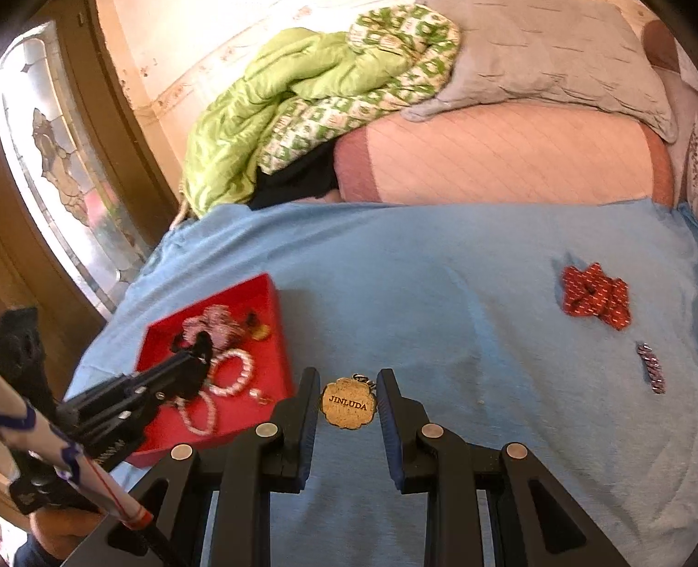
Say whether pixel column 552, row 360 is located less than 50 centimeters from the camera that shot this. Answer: yes
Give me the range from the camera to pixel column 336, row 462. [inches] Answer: around 8.0 inches
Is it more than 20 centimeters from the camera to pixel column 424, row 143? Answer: yes
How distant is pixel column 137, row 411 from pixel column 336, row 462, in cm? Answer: around 16.2 centimeters
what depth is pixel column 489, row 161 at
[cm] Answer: around 44.4 centimeters
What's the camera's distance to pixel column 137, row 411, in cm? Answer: around 11.5 centimeters
